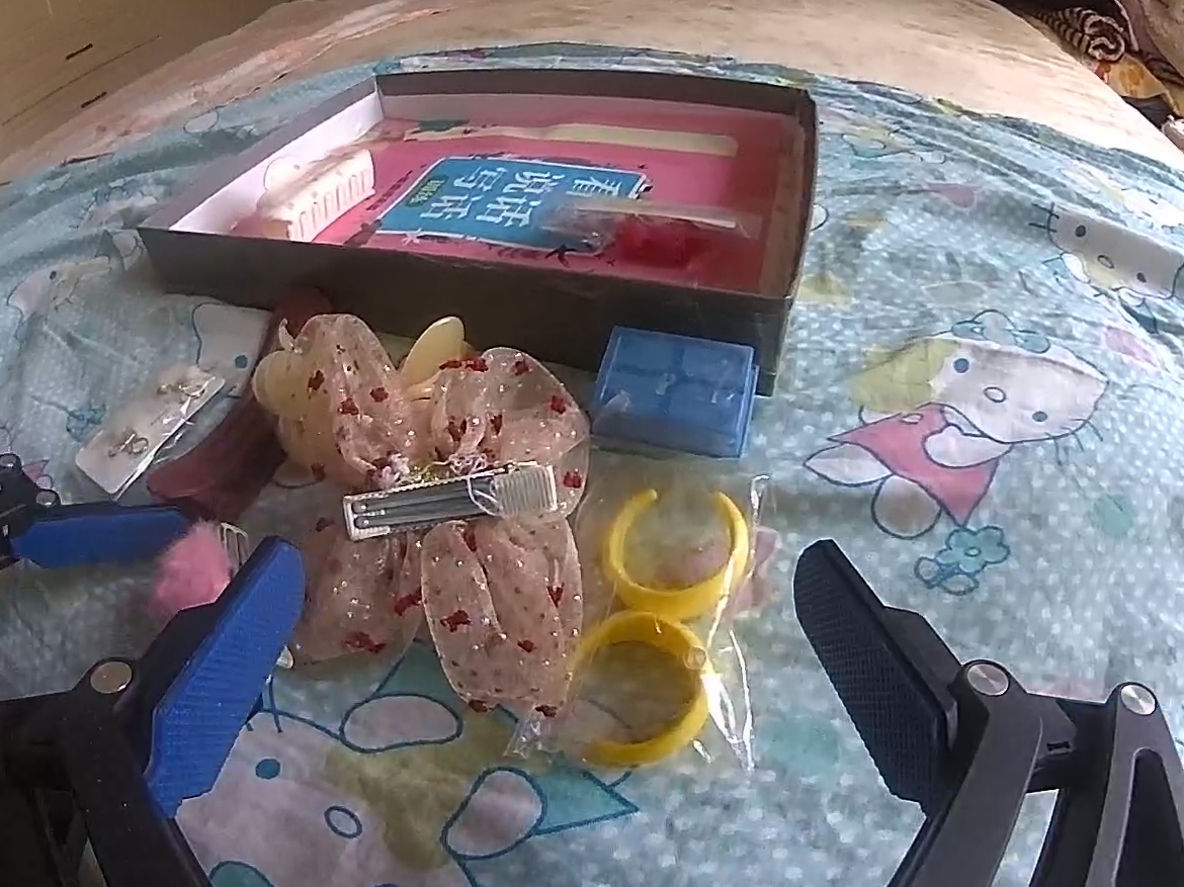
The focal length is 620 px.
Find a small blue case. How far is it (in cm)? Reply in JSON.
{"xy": [677, 390], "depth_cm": 16.0}
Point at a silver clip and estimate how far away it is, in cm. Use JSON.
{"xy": [448, 491], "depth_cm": 13.1}
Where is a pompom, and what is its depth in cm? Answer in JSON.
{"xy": [191, 572], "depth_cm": 13.1}
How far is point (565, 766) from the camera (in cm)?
11.7
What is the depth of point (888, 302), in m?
0.215
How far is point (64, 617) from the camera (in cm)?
14.9
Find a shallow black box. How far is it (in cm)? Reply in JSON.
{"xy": [556, 309], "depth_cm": 18.9}
